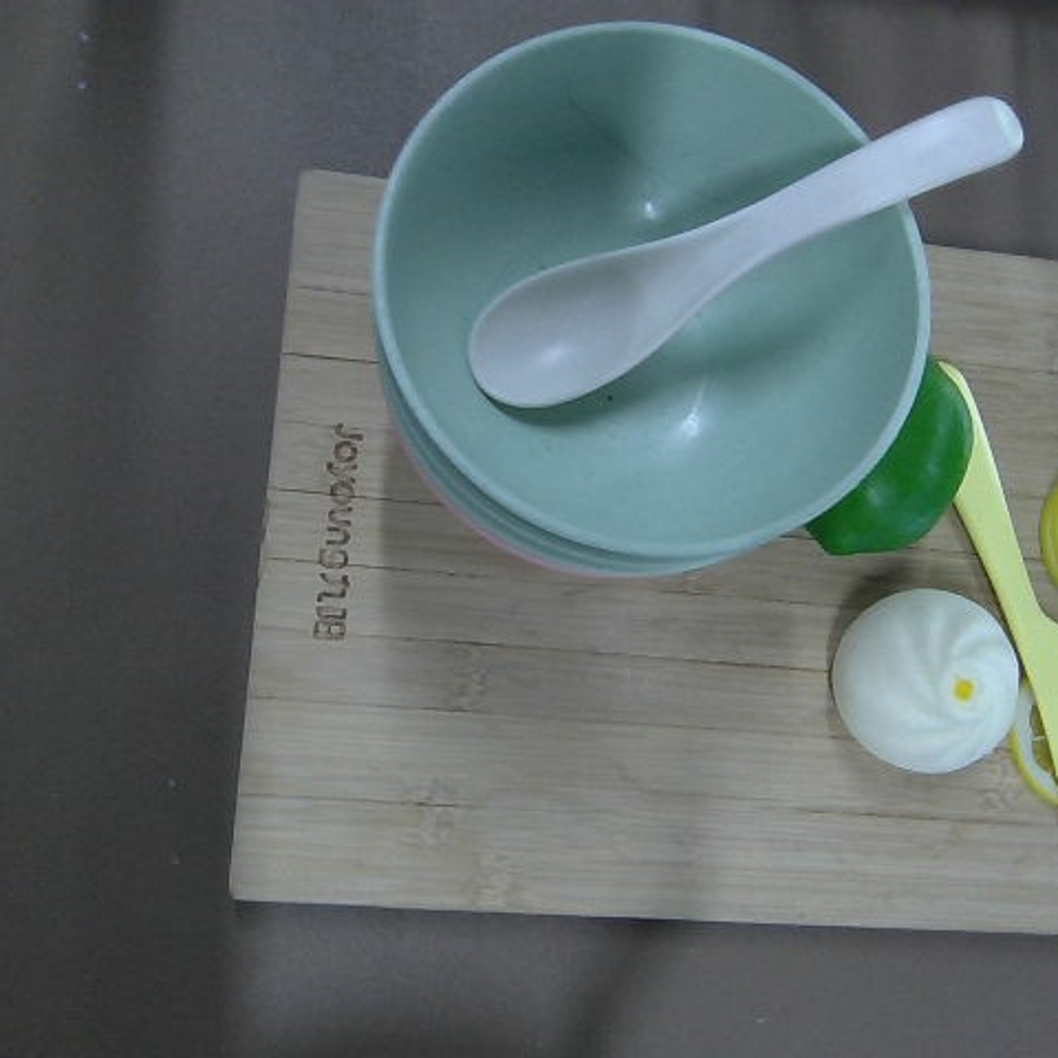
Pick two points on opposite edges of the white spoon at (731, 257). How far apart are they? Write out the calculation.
True size ~ 14.9 cm
Edge pixels: (475, 372), (1021, 129)
Size in the image = sqrt((1021 - 475)**2 + (372 - 129)**2) = 598 px
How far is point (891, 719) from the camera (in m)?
0.329
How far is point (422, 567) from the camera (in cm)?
34.0
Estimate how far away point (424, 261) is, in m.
0.261
